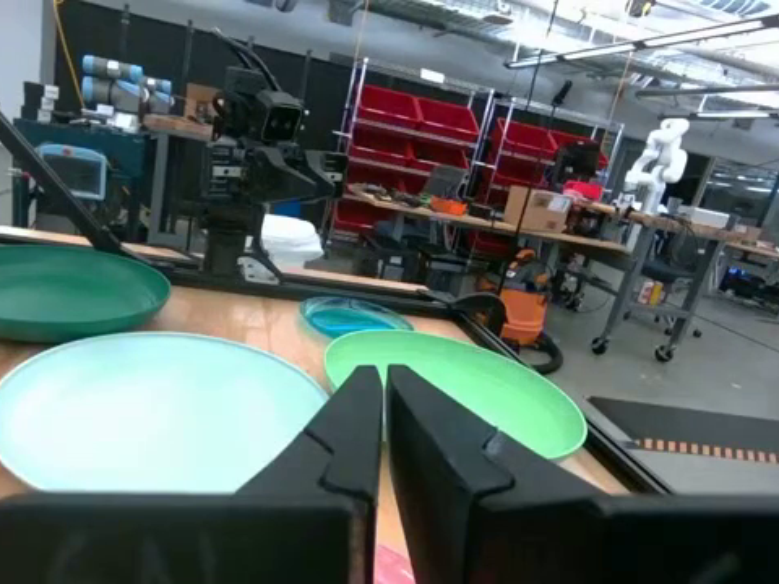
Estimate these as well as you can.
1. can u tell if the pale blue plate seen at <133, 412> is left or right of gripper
left
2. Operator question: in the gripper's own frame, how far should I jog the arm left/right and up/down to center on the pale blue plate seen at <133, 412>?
left by 6.4 inches; down by 6.9 inches
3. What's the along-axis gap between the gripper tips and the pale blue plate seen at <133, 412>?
10.1 inches
